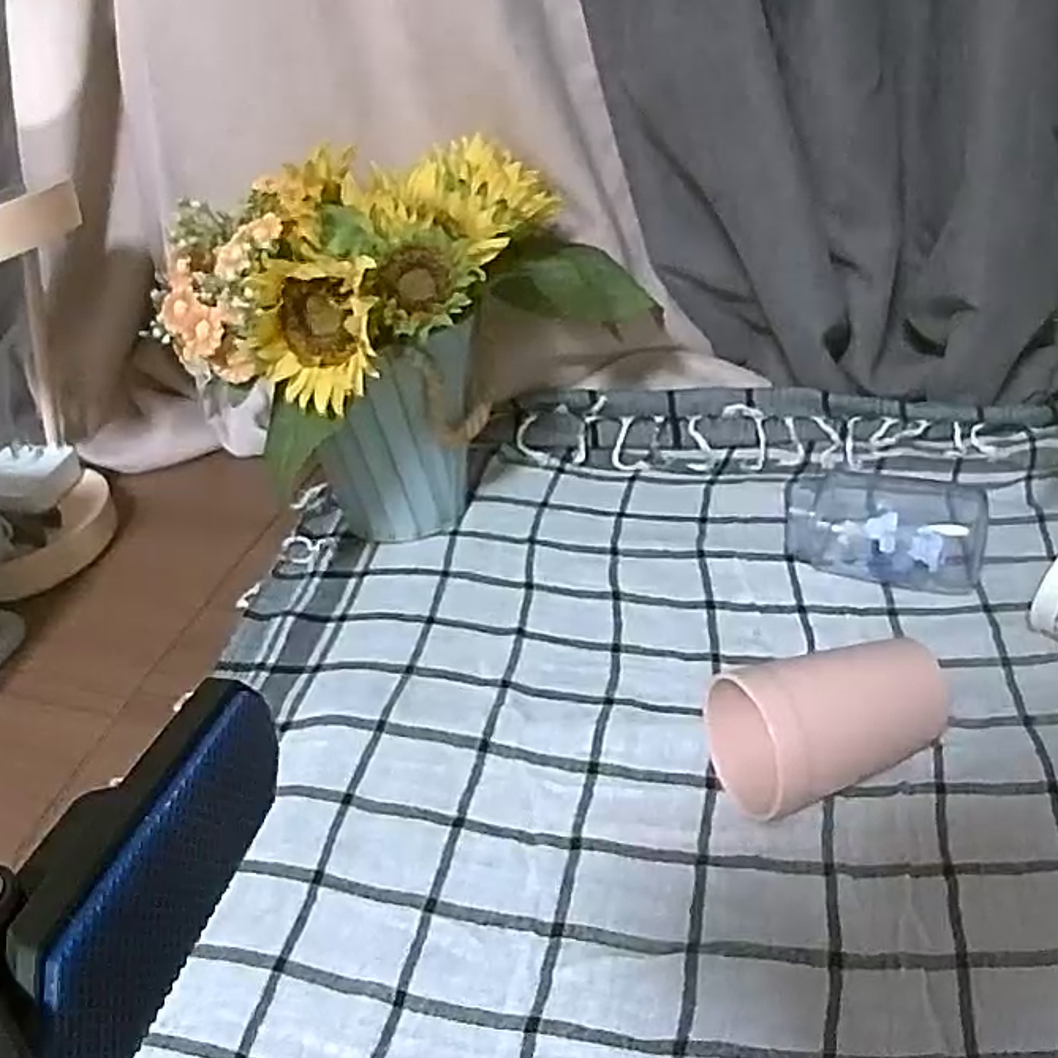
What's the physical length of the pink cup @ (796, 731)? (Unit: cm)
11.7 cm or so.
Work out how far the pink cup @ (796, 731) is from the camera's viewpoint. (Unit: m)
0.404 m from the camera.
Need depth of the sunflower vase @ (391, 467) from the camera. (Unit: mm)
Close to 639 mm.
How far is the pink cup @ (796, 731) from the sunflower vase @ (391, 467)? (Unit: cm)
~35.4 cm
